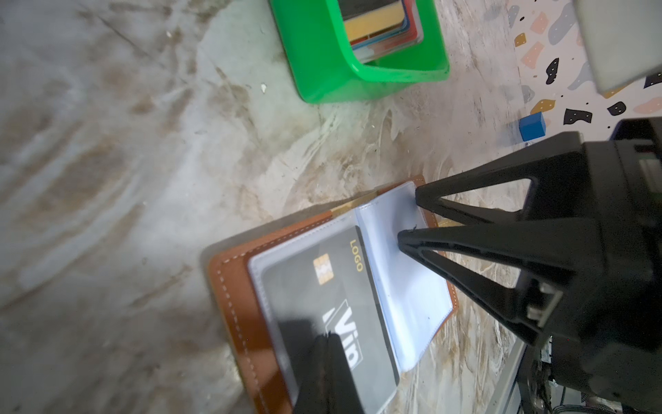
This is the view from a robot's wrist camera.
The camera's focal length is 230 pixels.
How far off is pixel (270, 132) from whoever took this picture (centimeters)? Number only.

10.6

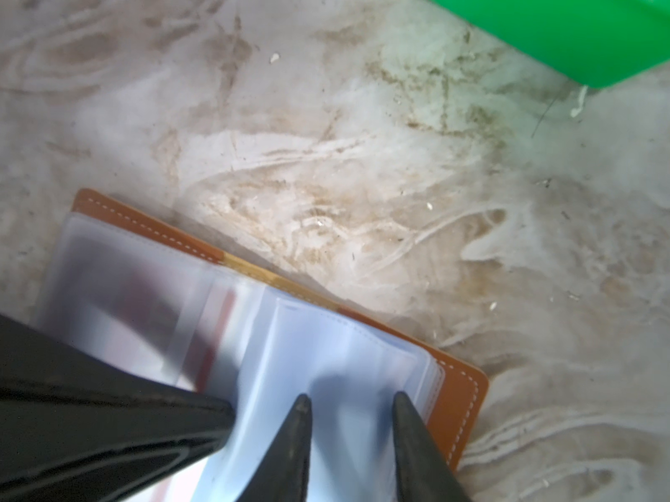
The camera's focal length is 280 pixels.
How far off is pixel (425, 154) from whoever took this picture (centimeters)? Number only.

9.9

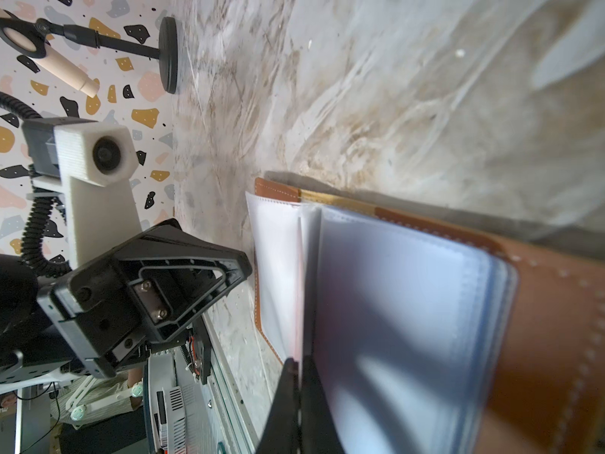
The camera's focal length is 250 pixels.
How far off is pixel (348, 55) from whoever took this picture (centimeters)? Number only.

10.1

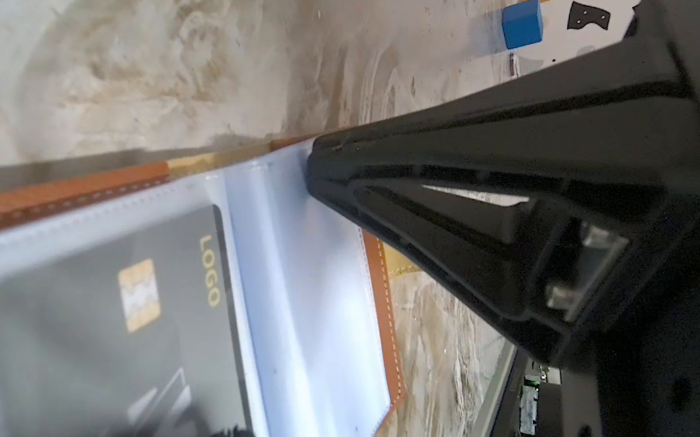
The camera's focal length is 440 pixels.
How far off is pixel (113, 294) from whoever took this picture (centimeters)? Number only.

7.1

